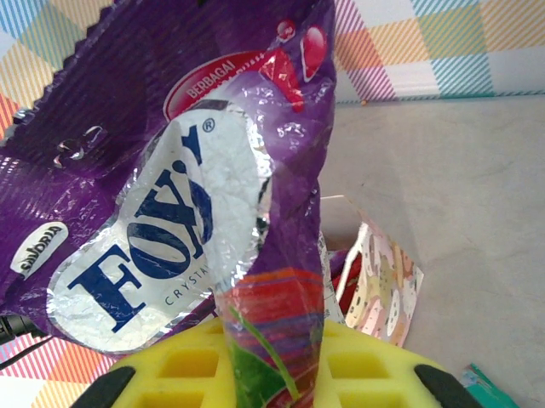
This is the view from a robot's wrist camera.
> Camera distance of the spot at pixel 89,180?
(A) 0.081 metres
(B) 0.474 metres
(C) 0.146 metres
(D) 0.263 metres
(A) 0.081 metres
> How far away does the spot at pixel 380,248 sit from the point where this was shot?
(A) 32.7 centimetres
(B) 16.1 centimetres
(A) 32.7 centimetres
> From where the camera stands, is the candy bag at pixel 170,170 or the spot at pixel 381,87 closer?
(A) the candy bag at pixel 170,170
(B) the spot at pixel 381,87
(A) the candy bag at pixel 170,170
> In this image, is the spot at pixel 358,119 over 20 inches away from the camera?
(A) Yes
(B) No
(A) Yes
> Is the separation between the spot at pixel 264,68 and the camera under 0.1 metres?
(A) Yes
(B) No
(A) Yes
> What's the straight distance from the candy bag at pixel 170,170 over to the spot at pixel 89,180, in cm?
2.1 centimetres.
